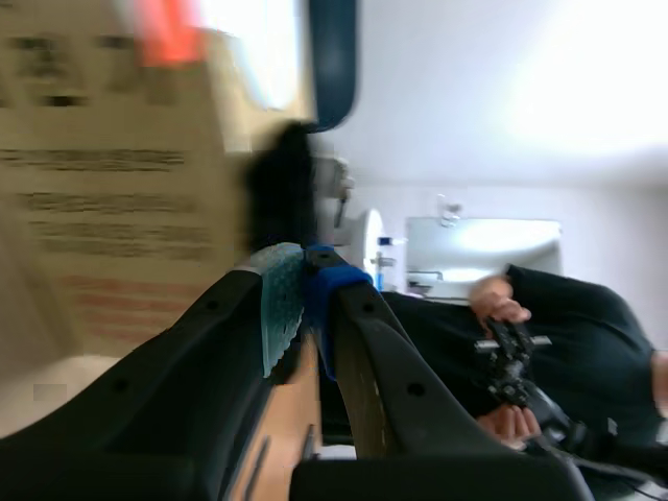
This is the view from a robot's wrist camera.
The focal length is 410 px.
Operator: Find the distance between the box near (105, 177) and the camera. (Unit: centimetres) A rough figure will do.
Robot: 14 centimetres
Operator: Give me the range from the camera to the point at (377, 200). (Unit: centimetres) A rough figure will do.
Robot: 272 centimetres
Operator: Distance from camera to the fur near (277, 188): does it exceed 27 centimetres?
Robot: nope
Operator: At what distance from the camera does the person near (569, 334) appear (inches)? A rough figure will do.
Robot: 36 inches
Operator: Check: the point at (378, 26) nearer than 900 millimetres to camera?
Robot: nope
